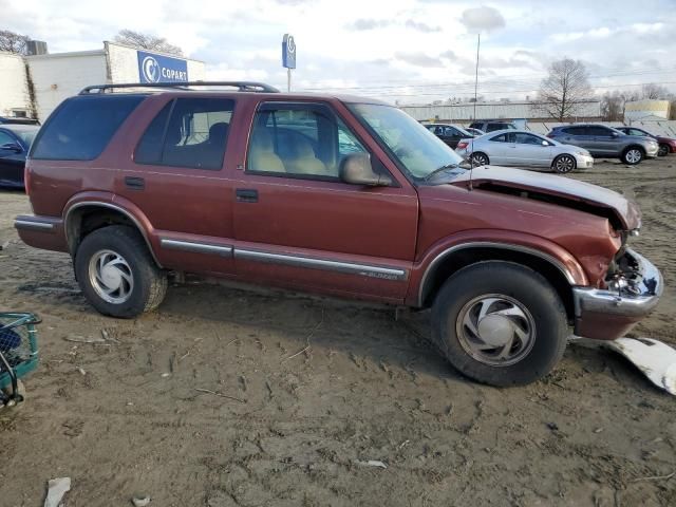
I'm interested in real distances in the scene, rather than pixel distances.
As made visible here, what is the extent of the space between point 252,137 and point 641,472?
317 cm

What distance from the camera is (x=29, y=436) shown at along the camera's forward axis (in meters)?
2.86

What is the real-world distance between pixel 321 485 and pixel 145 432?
3.58 ft

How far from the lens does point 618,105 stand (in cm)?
7569

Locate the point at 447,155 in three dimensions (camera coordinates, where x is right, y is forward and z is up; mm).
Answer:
(890, 4156, 795)

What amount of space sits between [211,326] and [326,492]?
221 cm

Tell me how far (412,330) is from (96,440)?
2466 mm

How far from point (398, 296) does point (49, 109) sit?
27.7m

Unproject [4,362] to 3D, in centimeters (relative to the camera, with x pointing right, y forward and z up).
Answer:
(-182, 278, -60)

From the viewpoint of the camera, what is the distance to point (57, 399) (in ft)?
10.6

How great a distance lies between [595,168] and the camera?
18.9 meters

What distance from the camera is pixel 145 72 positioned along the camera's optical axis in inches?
985

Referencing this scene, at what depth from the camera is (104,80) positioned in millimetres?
23422

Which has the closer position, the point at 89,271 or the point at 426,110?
the point at 89,271

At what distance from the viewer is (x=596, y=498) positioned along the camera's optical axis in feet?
7.98

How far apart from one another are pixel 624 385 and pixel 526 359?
2.46ft

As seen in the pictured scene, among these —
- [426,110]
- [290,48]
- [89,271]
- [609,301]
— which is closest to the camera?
[609,301]

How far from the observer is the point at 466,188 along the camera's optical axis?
3.34m

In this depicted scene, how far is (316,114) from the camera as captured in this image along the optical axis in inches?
146

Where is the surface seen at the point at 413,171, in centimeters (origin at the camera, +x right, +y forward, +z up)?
(51, 348, 56)

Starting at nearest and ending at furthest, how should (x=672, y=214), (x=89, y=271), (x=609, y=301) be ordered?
(x=609, y=301) < (x=89, y=271) < (x=672, y=214)

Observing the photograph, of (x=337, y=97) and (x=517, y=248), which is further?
(x=337, y=97)

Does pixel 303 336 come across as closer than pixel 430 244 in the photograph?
No
